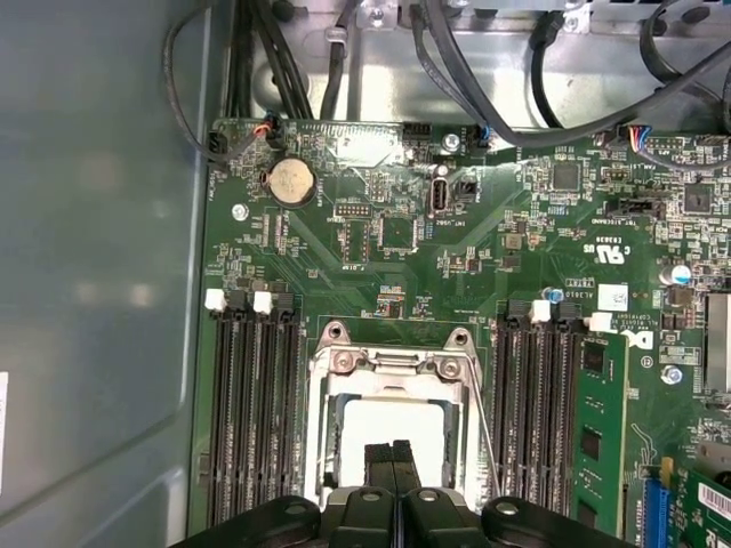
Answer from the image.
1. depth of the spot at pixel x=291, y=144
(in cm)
20.8 centimeters
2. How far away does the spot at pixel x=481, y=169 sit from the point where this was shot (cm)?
20.4 centimeters
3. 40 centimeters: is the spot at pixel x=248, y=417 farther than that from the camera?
No
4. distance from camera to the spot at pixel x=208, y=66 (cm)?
20.6 centimeters
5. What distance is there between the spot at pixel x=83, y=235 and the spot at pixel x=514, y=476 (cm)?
18.8 centimeters
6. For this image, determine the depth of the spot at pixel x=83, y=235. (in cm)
13.0 centimeters
